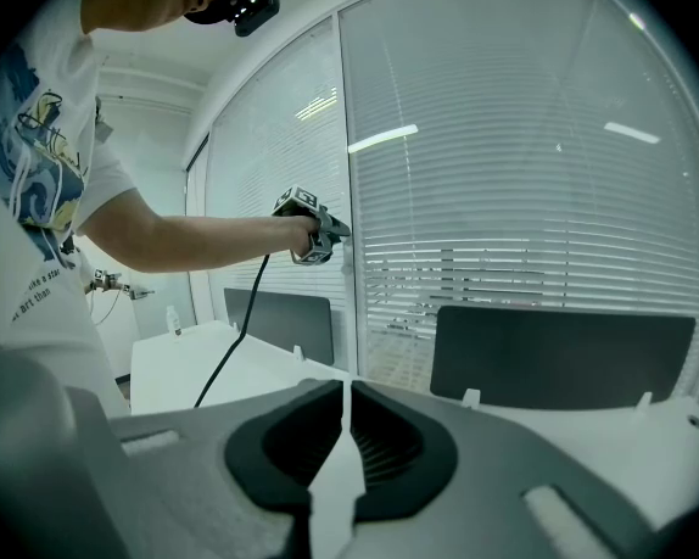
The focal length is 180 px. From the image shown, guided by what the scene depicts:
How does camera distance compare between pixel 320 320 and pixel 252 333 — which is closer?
pixel 320 320

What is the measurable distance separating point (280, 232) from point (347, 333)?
13.92 inches

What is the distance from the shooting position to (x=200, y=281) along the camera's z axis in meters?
1.276

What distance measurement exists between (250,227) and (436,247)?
0.390 m

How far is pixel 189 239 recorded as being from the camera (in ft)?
0.675

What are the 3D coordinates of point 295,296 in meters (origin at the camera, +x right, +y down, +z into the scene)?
(-0.186, 0.058, 0.614)

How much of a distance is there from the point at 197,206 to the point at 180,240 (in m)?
1.513

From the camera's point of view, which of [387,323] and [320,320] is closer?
[387,323]

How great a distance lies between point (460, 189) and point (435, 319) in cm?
31.1

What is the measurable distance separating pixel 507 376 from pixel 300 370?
582 mm

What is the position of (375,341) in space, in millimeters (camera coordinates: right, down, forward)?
(75, 177, 505)

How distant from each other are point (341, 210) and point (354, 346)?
1.335ft

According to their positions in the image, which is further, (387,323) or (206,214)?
(206,214)

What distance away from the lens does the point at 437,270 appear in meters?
0.411

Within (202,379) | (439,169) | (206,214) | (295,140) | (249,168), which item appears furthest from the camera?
(206,214)

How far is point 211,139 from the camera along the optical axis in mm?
1056

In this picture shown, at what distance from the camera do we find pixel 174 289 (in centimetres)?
152.0

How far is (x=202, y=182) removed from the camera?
3.680ft

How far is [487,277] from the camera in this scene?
1.151 ft

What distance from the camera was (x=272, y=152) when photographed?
2.184ft

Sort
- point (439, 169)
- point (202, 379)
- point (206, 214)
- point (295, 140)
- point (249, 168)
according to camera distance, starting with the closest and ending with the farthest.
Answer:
point (439, 169), point (202, 379), point (295, 140), point (249, 168), point (206, 214)

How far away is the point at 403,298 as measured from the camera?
0.457 meters

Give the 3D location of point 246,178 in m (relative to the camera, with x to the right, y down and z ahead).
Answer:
(-0.499, -0.501, 0.772)
